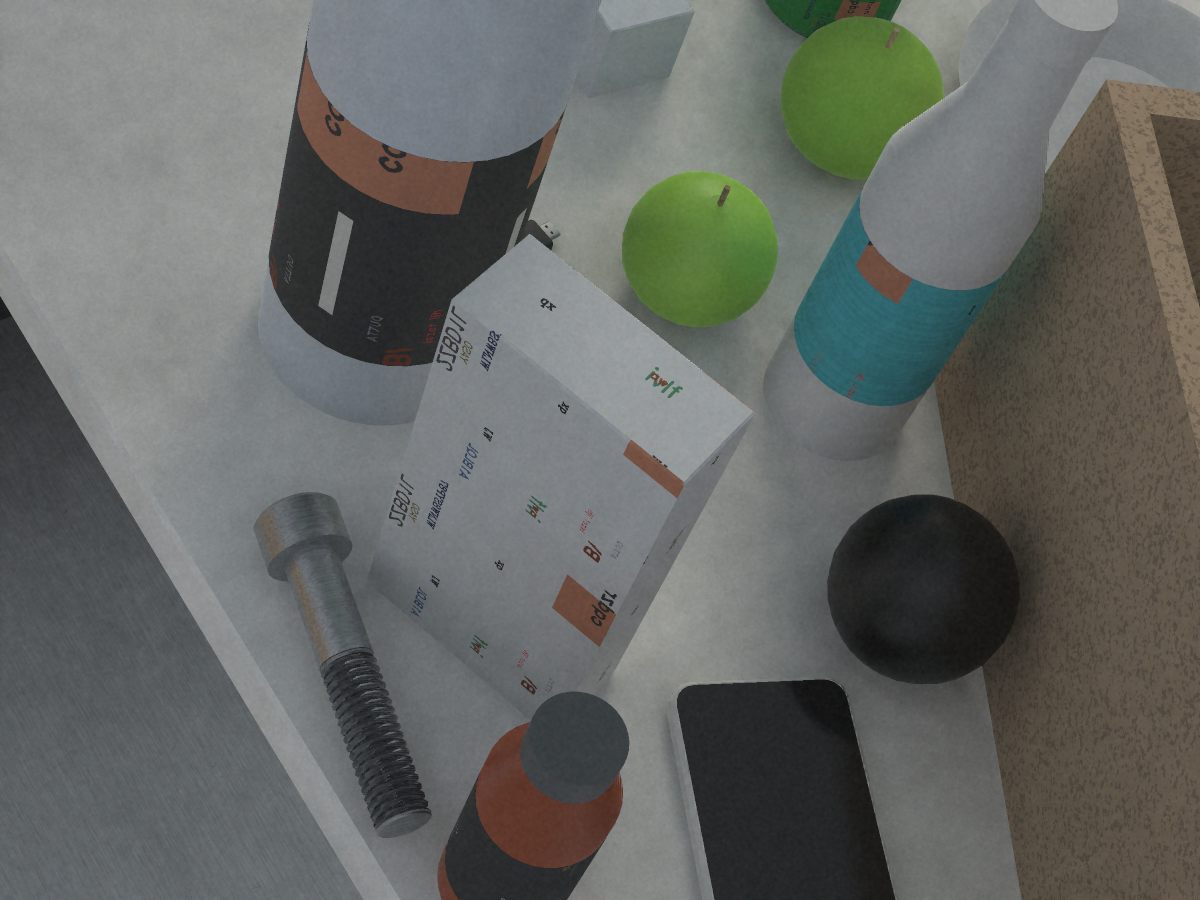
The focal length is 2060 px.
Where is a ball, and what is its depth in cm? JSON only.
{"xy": [923, 589], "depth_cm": 72.2}
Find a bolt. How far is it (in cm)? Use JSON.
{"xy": [343, 653], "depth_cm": 69.7}
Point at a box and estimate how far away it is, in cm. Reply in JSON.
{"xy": [548, 479], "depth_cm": 62.7}
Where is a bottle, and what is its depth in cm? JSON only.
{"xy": [539, 805], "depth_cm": 60.8}
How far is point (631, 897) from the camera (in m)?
0.702
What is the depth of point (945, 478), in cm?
83.1
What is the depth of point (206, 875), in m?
1.457
